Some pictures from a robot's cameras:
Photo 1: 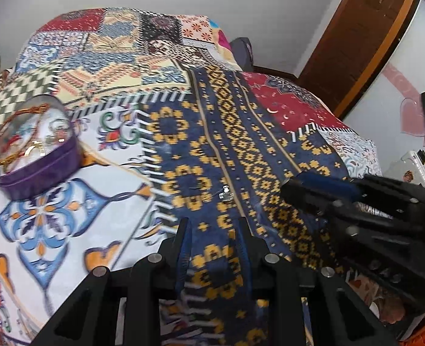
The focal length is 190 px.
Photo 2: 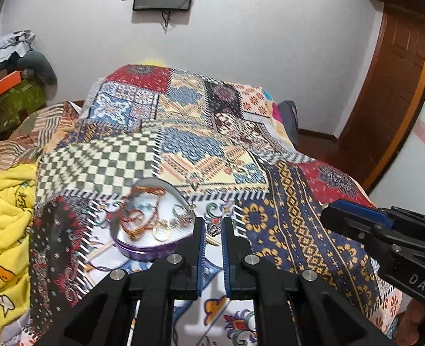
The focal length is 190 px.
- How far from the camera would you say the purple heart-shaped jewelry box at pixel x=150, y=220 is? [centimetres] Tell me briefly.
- Depth: 20.0 centimetres.
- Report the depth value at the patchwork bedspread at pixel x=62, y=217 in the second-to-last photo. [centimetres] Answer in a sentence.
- Its depth is about 10.0 centimetres.
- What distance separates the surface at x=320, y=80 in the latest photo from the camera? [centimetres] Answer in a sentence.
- The depth is 143.9 centimetres.
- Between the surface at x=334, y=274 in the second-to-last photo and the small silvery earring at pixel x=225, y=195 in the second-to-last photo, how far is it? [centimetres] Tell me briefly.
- Close to 11.2 centimetres.
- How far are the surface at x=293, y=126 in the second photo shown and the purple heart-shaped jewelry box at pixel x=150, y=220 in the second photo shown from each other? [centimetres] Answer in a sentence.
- My estimate is 151.7 centimetres.
